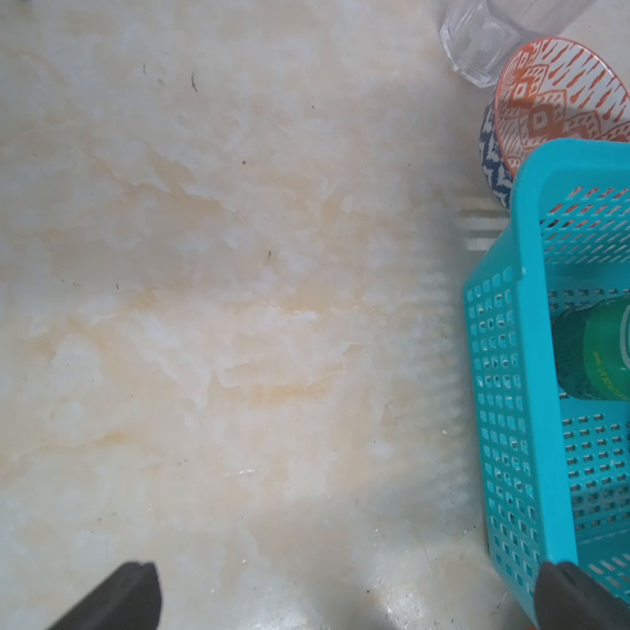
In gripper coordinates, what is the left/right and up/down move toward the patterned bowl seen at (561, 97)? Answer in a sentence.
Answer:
You'd move 6.0 inches right and 3.9 inches up.
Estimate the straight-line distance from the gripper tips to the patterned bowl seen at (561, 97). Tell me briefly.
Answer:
roughly 12.1 inches
